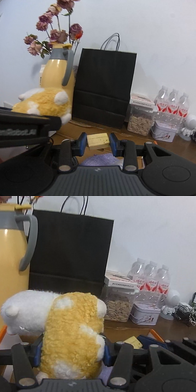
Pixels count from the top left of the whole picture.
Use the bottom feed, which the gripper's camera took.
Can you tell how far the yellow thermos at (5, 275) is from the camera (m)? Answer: It's 0.294 meters away.
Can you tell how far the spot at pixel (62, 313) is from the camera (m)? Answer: It's 0.126 meters away.
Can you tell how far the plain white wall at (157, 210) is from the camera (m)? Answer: It's 0.568 meters away.
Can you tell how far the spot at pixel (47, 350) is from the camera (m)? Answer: It's 0.103 meters away.
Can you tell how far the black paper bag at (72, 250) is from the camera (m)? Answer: It's 0.452 meters away.
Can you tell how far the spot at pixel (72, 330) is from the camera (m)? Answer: It's 0.113 meters away.
